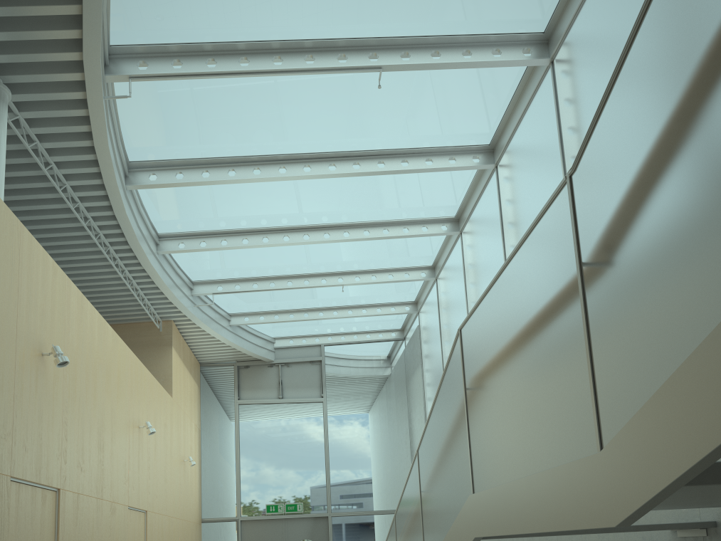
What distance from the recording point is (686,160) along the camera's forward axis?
166 cm

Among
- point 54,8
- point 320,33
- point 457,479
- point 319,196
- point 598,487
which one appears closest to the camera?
point 598,487

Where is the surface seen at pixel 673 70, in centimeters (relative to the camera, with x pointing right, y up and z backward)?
(80, 49, -176)

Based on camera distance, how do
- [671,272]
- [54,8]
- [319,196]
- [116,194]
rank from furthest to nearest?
[319,196], [116,194], [54,8], [671,272]

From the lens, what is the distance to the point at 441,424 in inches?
160

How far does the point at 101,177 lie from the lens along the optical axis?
6.99 meters

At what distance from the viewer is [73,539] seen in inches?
207

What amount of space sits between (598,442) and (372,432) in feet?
38.9

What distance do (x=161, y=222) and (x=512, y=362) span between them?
7.11 metres

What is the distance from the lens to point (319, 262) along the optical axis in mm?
10672

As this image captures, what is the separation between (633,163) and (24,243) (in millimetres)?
4826

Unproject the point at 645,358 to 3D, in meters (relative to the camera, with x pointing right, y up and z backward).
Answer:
(0.81, -0.24, -1.72)

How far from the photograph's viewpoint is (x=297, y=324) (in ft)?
43.9

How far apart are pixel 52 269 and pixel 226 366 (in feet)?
27.2

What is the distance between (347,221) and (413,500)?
5277 mm

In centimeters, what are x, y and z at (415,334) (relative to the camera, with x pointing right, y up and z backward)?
(116, -132, -1301)

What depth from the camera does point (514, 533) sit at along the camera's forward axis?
8.38 ft

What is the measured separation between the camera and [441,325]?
1083 cm

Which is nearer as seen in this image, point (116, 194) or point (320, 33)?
point (320, 33)

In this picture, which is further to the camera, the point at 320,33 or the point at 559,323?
the point at 320,33

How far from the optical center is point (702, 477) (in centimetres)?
169

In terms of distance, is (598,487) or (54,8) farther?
(54,8)

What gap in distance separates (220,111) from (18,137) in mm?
1987
